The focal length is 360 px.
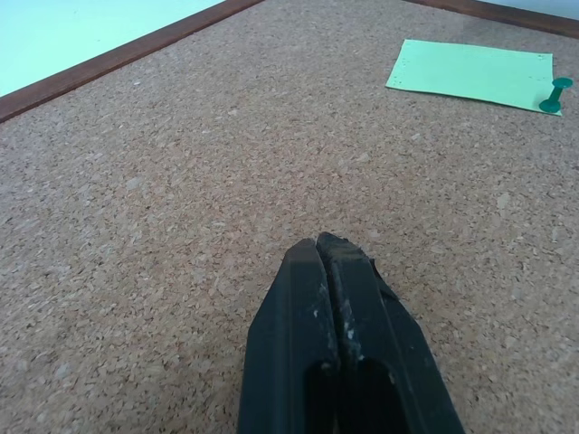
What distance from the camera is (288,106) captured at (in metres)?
0.16

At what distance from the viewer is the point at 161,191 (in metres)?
0.13

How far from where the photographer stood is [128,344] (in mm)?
93

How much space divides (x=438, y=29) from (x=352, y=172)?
131 millimetres

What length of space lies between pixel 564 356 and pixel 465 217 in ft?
0.15

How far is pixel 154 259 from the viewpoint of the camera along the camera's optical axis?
0.357ft

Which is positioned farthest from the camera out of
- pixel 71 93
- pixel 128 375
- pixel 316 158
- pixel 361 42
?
pixel 361 42

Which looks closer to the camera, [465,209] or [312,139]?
[465,209]

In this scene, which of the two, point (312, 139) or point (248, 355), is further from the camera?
point (312, 139)

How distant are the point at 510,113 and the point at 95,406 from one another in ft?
0.58

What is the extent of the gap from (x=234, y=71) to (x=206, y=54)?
27 mm

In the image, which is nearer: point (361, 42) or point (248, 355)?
point (248, 355)

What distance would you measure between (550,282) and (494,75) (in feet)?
0.37

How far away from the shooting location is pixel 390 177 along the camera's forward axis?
0.418 feet

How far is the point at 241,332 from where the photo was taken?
3.68 inches

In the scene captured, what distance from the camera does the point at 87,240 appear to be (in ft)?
0.38

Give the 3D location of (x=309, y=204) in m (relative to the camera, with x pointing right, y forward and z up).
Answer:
(0.006, 0.121, 0.005)

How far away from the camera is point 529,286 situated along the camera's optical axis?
9.9cm

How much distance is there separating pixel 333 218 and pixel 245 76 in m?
0.10

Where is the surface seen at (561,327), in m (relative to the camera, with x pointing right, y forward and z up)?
(0.070, 0.091, -0.028)

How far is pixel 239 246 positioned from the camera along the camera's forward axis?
0.11 m

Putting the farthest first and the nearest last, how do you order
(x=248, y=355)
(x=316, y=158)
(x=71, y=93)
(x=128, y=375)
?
(x=71, y=93) > (x=316, y=158) > (x=128, y=375) > (x=248, y=355)

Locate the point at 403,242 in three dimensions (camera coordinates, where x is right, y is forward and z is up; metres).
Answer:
(0.035, 0.109, -0.007)
